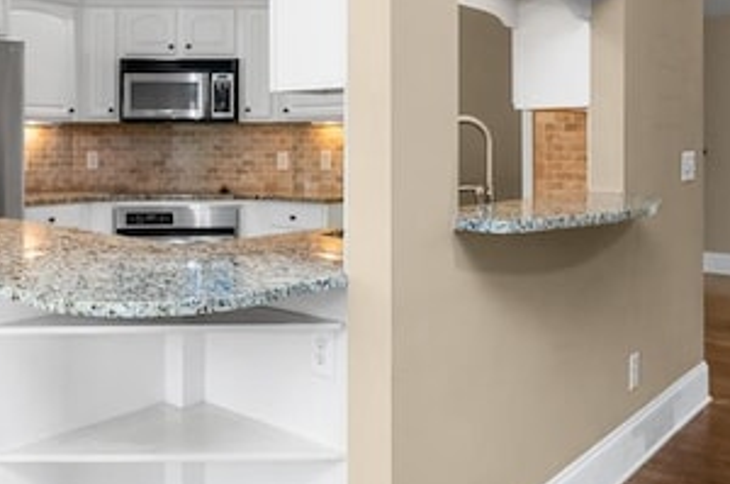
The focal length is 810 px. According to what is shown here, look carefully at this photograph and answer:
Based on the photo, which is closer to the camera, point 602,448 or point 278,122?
point 602,448

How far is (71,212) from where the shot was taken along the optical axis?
466cm

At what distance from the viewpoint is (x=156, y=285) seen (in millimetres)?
1661

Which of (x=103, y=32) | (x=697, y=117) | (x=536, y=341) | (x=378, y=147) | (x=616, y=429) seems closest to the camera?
(x=378, y=147)

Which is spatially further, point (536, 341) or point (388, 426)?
point (536, 341)

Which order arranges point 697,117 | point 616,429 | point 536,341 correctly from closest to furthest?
point 536,341 < point 616,429 < point 697,117

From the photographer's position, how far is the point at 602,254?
2883mm

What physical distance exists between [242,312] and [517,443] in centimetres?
92

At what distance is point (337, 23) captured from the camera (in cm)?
195

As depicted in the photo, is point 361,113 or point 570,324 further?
point 570,324

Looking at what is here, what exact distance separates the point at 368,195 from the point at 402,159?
0.11 meters

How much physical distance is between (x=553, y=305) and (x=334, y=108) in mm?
2813

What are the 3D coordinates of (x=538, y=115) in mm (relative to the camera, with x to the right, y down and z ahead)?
(949, -715, 4570)

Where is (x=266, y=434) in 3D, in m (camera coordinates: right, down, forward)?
(-0.26, 0.48, 2.10)

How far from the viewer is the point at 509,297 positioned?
235 cm

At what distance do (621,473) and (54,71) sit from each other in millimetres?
3701

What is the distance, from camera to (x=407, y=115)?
1873 millimetres

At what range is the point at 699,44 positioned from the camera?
150 inches

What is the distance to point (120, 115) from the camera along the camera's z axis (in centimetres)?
497

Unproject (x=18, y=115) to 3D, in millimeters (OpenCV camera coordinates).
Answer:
(-1844, -670, 4064)

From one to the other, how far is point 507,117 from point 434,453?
457cm

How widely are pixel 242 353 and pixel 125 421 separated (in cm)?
36

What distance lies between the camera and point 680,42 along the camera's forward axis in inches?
140
